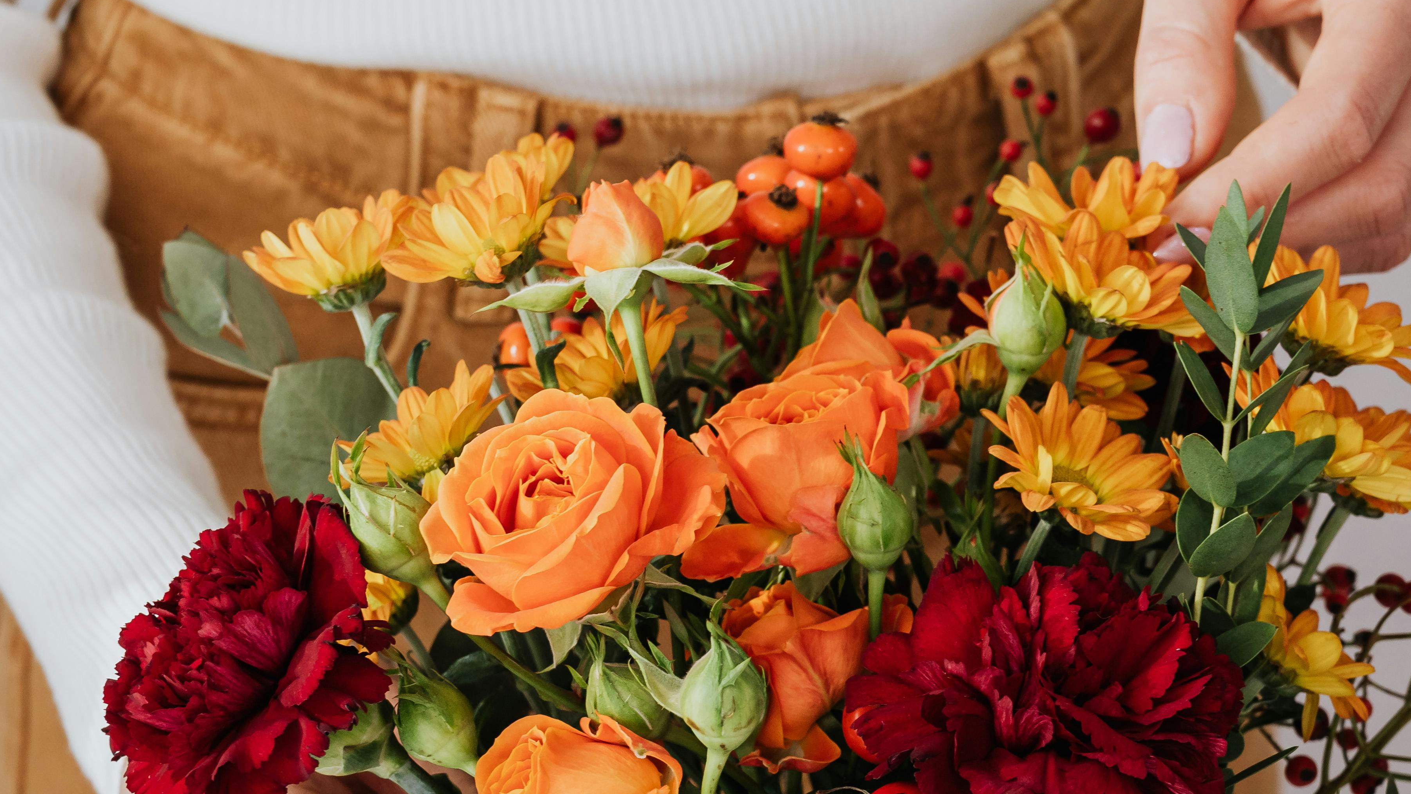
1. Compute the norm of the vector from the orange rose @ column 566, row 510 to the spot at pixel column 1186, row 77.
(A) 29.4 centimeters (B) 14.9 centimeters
(A) 29.4 centimeters
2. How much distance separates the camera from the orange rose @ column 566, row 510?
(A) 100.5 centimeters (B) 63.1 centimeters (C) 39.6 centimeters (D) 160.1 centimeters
(C) 39.6 centimeters
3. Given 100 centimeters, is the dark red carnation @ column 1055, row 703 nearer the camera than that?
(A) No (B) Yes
(B) Yes
